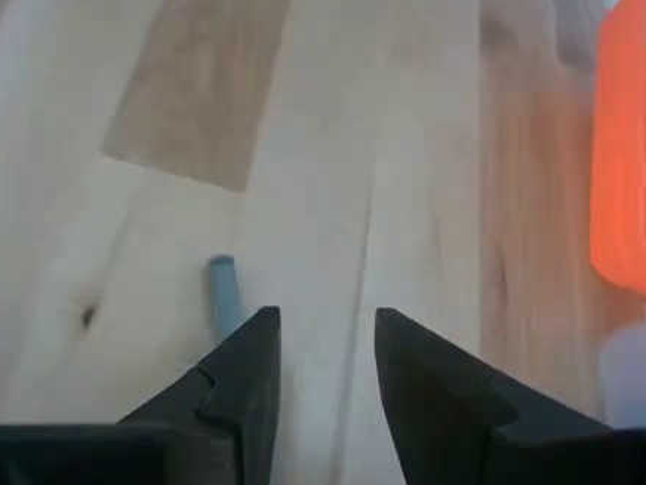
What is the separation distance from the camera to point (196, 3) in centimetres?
17.8

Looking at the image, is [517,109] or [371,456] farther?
[517,109]

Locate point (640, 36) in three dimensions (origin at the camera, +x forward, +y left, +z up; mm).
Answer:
(203, -127, 83)

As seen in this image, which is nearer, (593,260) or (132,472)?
(132,472)

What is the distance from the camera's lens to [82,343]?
0.12 meters

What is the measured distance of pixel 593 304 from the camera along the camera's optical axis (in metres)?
0.19

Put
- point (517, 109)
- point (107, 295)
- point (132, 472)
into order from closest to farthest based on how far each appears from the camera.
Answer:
point (132, 472), point (107, 295), point (517, 109)

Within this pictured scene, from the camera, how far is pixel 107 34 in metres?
0.16

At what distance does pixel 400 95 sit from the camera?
19.5 centimetres

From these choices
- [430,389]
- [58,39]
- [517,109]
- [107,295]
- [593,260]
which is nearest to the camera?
[430,389]

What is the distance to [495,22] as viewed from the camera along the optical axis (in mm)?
234

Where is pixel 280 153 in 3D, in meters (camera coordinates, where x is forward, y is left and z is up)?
(0.166, 0.015, 0.031)

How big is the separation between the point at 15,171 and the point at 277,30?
109 mm

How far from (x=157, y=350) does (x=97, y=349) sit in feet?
0.05

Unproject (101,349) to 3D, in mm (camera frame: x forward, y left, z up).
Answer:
(124, 59, -28)

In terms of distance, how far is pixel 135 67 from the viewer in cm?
15.9

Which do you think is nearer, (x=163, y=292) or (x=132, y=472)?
(x=132, y=472)

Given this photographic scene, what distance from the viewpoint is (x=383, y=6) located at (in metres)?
0.21

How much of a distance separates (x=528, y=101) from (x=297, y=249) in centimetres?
13.5

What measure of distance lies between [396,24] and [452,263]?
0.11 m

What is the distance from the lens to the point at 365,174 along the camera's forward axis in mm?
175

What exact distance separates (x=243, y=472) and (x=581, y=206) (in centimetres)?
18.9
